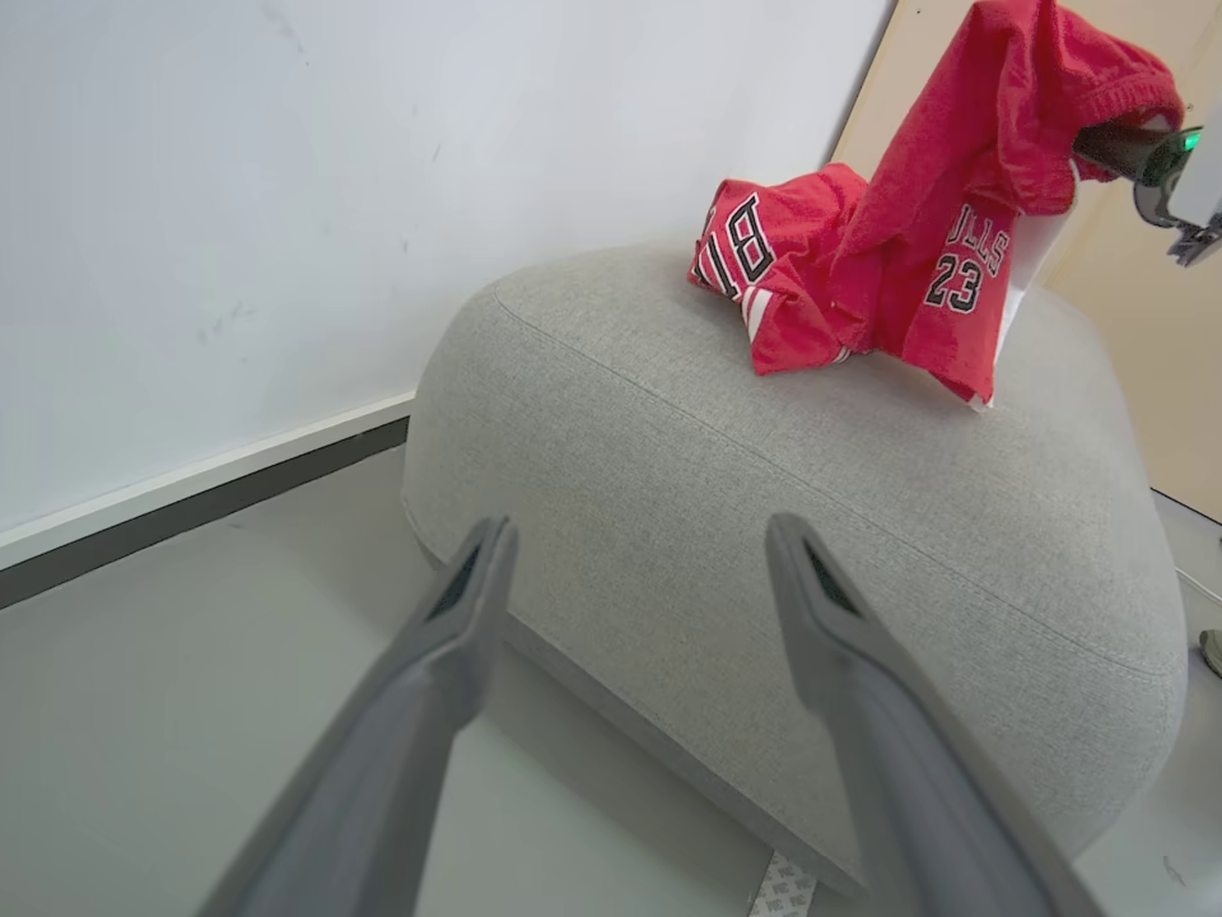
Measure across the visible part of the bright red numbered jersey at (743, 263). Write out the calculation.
Real span ≈ 9.2 cm
Edge pixels: (694, 258), (828, 272)
Span in the image = sqrt((828 - 694)^2 + (272 - 258)^2) = 135 px
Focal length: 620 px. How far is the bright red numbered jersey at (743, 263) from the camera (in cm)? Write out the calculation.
Distance from the camera = focal length * real span / span in the image = 620 * 9.2 / 135 = 42.3 cm
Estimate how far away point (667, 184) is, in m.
1.008
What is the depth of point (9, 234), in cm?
37.0
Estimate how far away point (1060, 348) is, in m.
0.604
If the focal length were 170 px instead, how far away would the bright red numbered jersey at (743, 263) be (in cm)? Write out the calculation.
Distance from the camera = focal length * real span / span in the image = 170 * 9.2 / 135 = 11.6 cm
